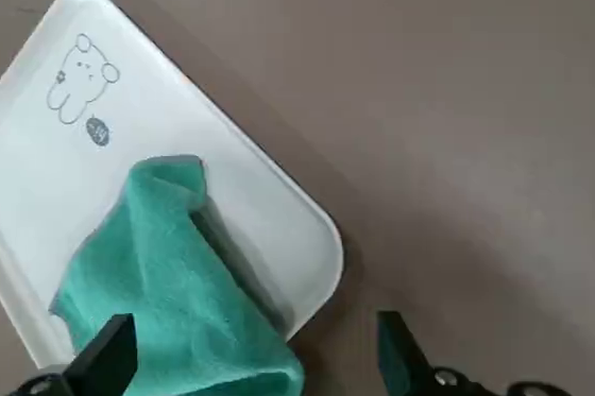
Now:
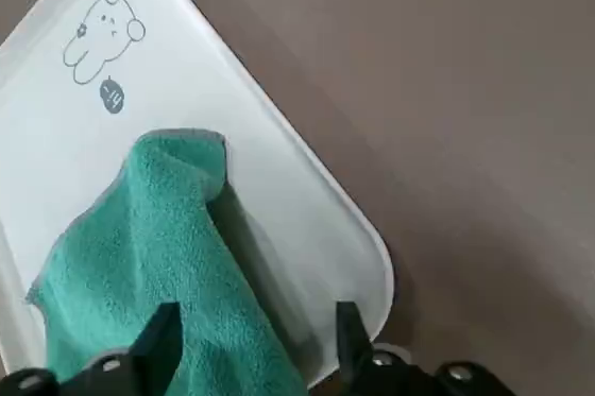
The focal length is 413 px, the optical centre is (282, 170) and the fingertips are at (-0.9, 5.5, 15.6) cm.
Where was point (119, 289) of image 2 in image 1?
[134, 285]
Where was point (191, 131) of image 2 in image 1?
[174, 157]
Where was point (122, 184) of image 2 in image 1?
[122, 206]
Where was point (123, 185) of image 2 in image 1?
[123, 207]
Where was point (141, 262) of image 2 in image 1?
[145, 265]
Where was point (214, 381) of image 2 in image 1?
[210, 346]
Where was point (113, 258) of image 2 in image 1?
[122, 264]
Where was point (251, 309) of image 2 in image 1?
[233, 290]
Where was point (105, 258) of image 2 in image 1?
[116, 265]
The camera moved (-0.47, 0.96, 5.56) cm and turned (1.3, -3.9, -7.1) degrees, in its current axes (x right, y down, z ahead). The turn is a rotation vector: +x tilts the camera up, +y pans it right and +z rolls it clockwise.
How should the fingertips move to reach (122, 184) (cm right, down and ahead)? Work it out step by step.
Same point in image 1: (122, 206)
Lens distortion: small
Corrected for the turn = (122, 206) rotated by (-1.3, 3.9, 7.1) degrees = (150, 197)
Shift in x = 150 - 122 = 28 px
Pixels from centre = 150 - 282 = -132 px
Depth = (focal length * move right - pixels from centre * move ahead) / shift = (413 * (-0.47) - (-132) * 5.56) / 28 = (-194.11 - (-733.92)) / 28 = 539.81 / 28 = 19.3 cm
Right of the camera = (x - centre x) * depth / focal length = (122 - 282) * 19.3 / 413 = -7.5 cm
Down from the camera = (y - centre y) * depth / focal length = (184 - 170) * 19.3 / 413 = 0.7 cm
Offset = (right, down, depth) - fingertips = (-7.5, 0.7, 19.3) - (-0.9, 5.5, 15.6) = (-6.6, -4.8, 3.7) cm
Between the fingers? no
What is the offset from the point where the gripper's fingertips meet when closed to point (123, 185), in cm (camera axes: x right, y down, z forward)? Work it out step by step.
Same point in image 1: (123, 207)
Lens distortion: small
Corrected for the turn = (123, 207) rotated by (-1.3, 3.9, 7.1) degrees = (150, 198)
Shift in x = 150 - 123 = 27 px
Pixels from centre = 150 - 282 = -132 px
Depth = (focal length * move right - pixels from centre * move ahead) / shift = (413 * (-0.47) - (-132) * 5.56) / 27 = (-194.11 - (-733.92)) / 27 = 539.81 / 27 = 20.0 cm
Right of the camera = (x - centre x) * depth / focal length = (123 - 282) * 20.0 / 413 = -7.7 cm
Down from the camera = (y - centre y) * depth / focal length = (185 - 170) * 20.0 / 413 = 0.7 cm
Offset = (right, down, depth) - fingertips = (-7.7, 0.7, 20.0) - (-0.9, 5.5, 15.6) = (-6.8, -4.8, 4.4) cm
Between the fingers? no
